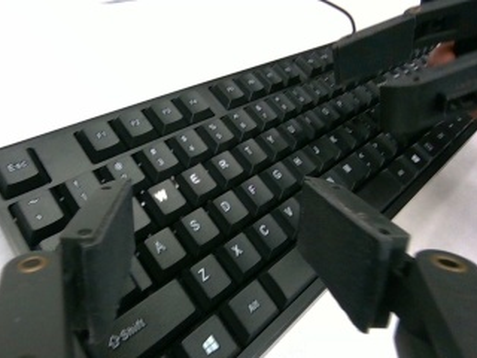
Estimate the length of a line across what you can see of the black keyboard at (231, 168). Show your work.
Physical span ~ 13.8 cm
Opposite edges: (204, 82), (283, 329)
Span in pixels = sqrt((283 - 204)**2 + (329 - 82)**2) = 259 px
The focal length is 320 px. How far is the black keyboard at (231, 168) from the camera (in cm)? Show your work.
Distance = focal length * physical span / span in pixels = 320 * 13.8 / 259 = 17.1 cm
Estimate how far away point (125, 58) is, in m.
0.217
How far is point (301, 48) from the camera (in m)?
0.291
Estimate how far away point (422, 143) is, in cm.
22.7
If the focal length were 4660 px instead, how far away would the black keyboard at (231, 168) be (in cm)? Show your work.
Distance = focal length * physical span / span in pixels = 4660 * 13.8 / 259 = 248.3 cm
